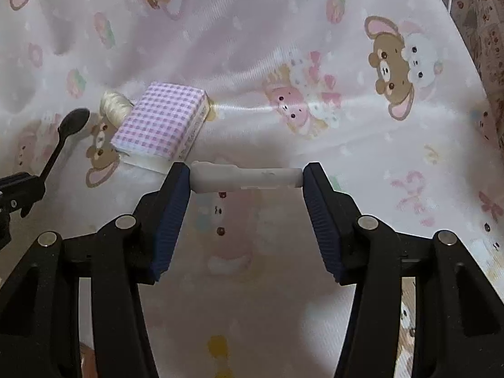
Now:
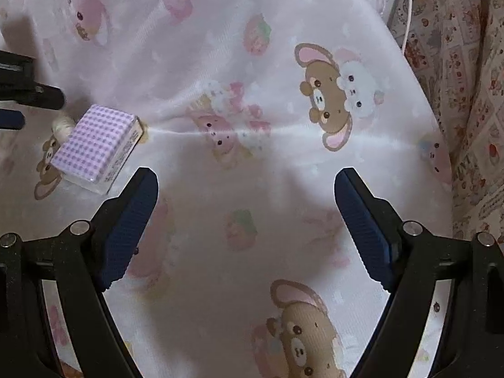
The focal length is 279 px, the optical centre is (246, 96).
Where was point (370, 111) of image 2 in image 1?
[430, 81]
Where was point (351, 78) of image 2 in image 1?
[415, 49]
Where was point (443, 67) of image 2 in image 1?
[483, 44]
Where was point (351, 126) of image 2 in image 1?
[413, 96]
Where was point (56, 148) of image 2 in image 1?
[112, 130]
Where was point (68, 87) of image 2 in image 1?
[123, 64]
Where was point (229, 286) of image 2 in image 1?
hidden
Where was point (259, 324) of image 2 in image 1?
hidden
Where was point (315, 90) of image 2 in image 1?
[382, 62]
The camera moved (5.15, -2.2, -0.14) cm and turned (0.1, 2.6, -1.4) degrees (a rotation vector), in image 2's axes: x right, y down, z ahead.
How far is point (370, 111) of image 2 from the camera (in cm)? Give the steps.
Same point in image 1: (430, 81)
Lens distortion: too large to triangulate
Depth by eye ≈ 22.2 cm
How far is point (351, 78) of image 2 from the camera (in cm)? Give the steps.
Same point in image 1: (415, 49)
Lens distortion: too large to triangulate
Depth by eye ≈ 21.4 cm
